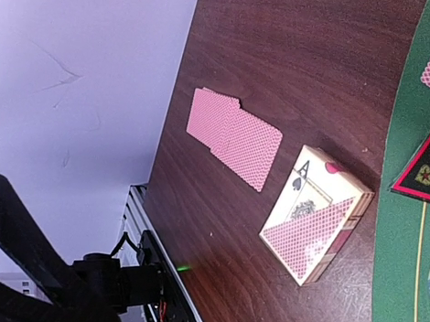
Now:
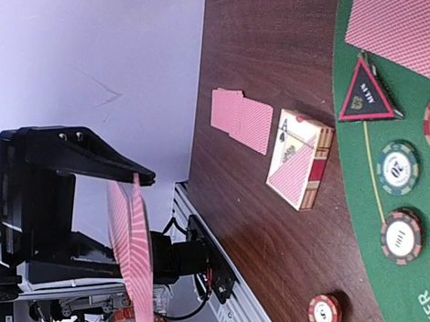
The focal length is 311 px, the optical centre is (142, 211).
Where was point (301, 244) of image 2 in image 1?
[291, 318]
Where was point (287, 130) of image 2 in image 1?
[307, 177]
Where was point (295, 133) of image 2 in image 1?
[319, 185]
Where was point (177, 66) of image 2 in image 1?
[153, 50]
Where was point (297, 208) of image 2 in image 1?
[300, 282]
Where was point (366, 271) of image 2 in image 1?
out of view
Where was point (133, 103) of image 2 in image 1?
[92, 89]
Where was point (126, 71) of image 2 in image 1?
[90, 49]
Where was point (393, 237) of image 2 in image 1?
out of view
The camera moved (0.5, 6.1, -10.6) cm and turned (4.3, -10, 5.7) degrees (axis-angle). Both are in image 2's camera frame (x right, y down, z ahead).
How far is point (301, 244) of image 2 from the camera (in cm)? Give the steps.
In image 1: (291, 318)
Lens distortion: too large to triangulate
Estimated depth ≈ 31.7 cm
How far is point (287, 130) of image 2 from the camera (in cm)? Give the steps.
In image 1: (307, 177)
Lens distortion: too large to triangulate
Estimated depth ≈ 29.5 cm
